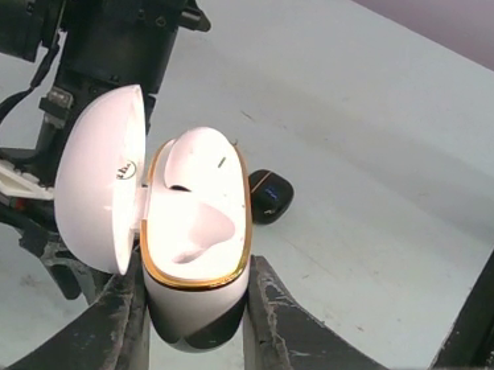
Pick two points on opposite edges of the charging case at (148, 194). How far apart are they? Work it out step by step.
Physical size ≈ 4.8 cm
Edges: (74, 126), (246, 285)
Size in pixels = √((246 - 74)² + (285 - 126)²) = 234 px
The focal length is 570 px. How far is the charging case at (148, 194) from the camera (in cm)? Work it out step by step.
Distance = focal length × physical size / size in pixels = 570 × 4.8 / 234 = 11.7 cm
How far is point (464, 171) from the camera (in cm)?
58.1
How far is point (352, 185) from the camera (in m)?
0.542
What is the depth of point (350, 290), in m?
0.461
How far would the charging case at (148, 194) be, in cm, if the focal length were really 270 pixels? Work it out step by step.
Distance = focal length × physical size / size in pixels = 270 × 4.8 / 234 = 5.5 cm
